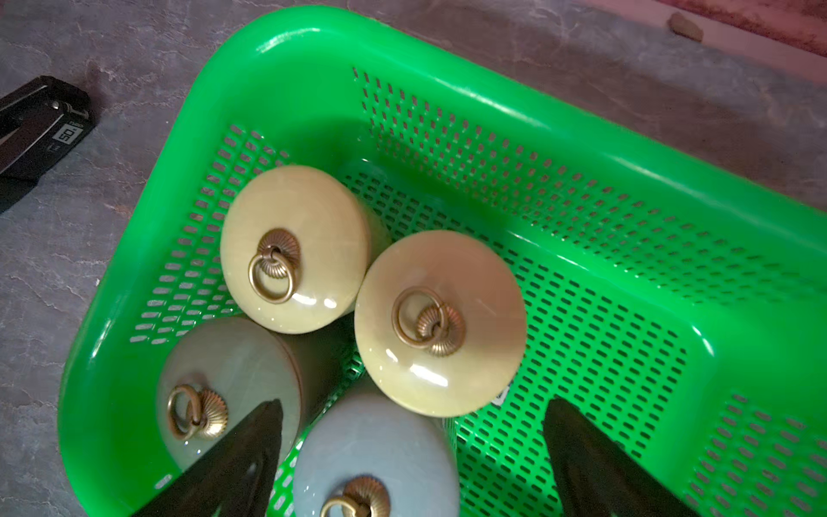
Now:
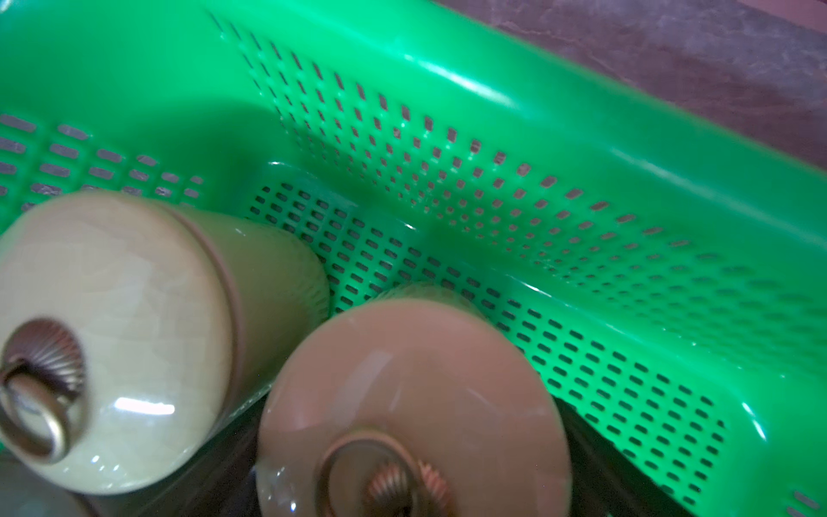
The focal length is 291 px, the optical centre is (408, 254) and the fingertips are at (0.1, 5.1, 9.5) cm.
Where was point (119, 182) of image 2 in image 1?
[270, 167]
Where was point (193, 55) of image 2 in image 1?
[333, 90]
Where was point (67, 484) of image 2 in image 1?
[275, 326]
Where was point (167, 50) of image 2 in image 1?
[319, 86]
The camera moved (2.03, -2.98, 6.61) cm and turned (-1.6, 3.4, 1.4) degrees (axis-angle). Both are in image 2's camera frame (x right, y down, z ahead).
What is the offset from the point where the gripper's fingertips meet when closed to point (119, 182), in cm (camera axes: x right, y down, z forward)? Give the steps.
Match in image 1: (270, 167)
Lens distortion: small
Corrected for the turn = (270, 167) rotated by (1.6, -3.4, -1.4) degrees = (245, 159)
Parallax in x = 245 - 119 = 126 px
Pixels from centre = 245 - 408 = -163 px
Depth = (focal length · move right - pixels from centre · move ahead) / parallax = (291 · 2.03 - (-163) · 6.61) / 126 = (590.73 - (-1077.43)) / 126 = 1668.16 / 126 = 13.2 cm
Right of the camera ≈ -13.2 cm
Down from the camera ≈ -3.1 cm
Offset = (right, down, depth) - fingertips = (-13.2, -3.1, 13.2) - (0.1, 5.1, 9.5) = (-13.3, -8.2, 3.7) cm
Between the fingers? no
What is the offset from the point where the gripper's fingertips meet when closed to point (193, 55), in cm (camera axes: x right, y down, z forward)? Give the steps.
Match in image 1: (333, 90)
Lens distortion: small
Corrected for the turn = (333, 90) rotated by (1.6, -3.4, -1.4) degrees = (309, 78)
Parallax in x = 309 - 193 = 116 px
Pixels from centre = 309 - 408 = -99 px
Depth = (focal length · move right - pixels from centre · move ahead) / parallax = (291 · 2.03 - (-99) · 6.61) / 116 = (590.73 - (-654.39)) / 116 = 1245.12 / 116 = 10.7 cm
Right of the camera ≈ -7.9 cm
Down from the camera ≈ -6.8 cm
Offset = (right, down, depth) - fingertips = (-7.9, -6.8, 10.7) - (0.1, 5.1, 9.5) = (-8.0, -11.9, 1.2) cm
Between the fingers? no
